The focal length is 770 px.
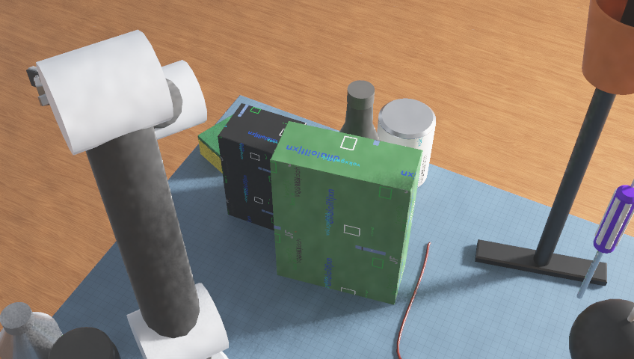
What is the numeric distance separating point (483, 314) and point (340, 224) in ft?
0.724

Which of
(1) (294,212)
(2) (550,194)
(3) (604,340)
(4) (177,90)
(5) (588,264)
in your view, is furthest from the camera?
(2) (550,194)

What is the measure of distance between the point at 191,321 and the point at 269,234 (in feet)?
0.960

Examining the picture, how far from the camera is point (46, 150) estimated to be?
2.168 meters

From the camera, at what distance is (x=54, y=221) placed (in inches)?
78.89

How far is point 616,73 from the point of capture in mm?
662

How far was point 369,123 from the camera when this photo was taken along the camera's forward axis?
34.32 inches

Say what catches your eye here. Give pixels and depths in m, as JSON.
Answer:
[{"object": "box", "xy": [343, 209], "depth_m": 0.828}, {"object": "screwdriver", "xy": [611, 228], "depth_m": 0.612}]

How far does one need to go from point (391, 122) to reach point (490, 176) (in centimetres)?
119.2

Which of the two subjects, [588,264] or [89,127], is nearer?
[89,127]

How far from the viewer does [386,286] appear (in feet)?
2.984

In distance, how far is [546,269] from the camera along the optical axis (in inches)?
37.64

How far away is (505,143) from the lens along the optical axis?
86.36 inches

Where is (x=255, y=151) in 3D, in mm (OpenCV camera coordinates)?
(-72, -33, 905)

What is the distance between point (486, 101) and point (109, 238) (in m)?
1.154

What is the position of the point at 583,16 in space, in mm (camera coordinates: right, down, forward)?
(890, -543, 2584)

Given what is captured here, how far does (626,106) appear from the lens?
2.297 m

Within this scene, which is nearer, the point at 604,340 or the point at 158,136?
the point at 604,340
